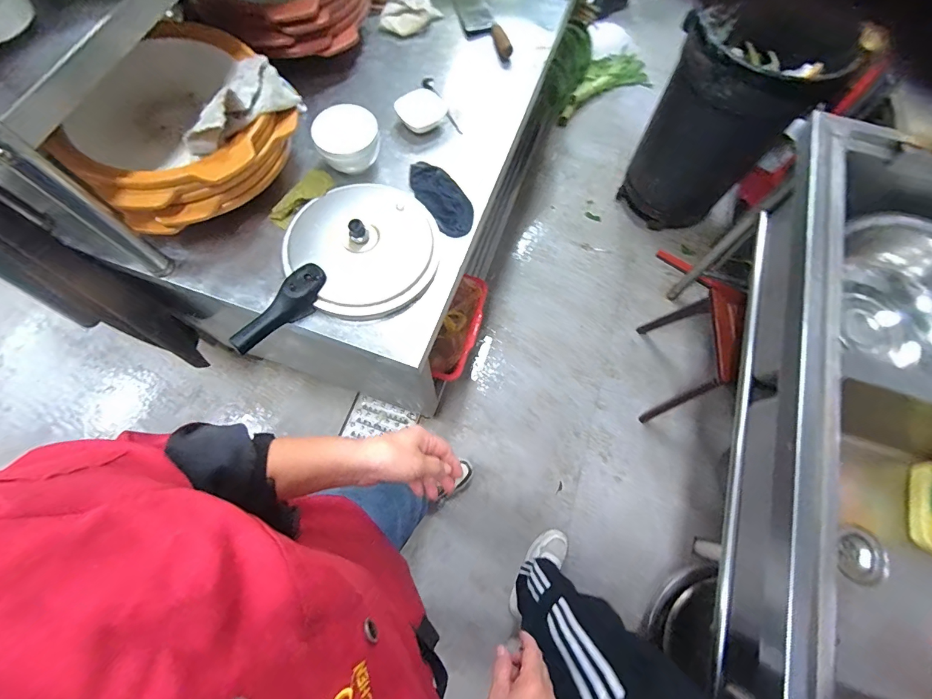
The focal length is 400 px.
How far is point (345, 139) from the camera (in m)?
0.76
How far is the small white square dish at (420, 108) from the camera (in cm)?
87.6
